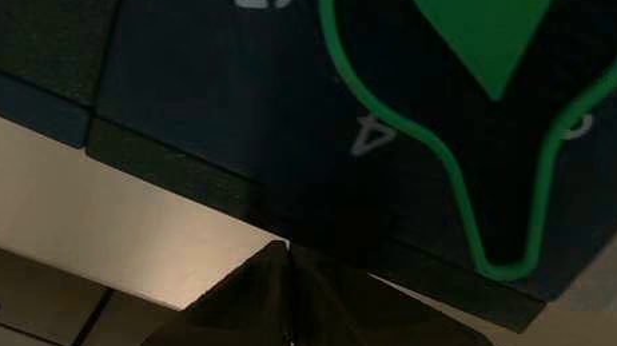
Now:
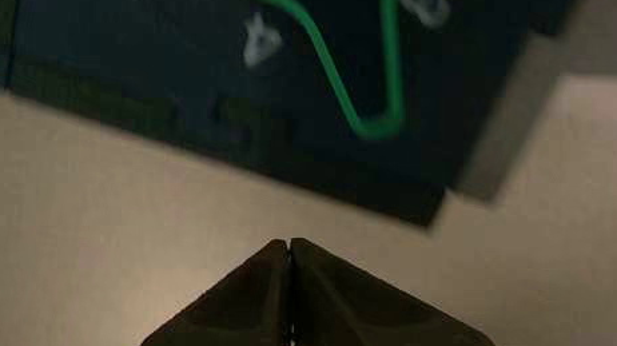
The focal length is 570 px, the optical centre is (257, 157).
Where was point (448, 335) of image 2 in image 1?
on the gripper
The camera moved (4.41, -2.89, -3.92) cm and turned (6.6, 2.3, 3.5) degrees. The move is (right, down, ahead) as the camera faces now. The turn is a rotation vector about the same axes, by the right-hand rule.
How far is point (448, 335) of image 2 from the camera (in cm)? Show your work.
Match in image 1: it moves with the camera, so can't triangulate
Estimated depth ≈ 8.4 cm
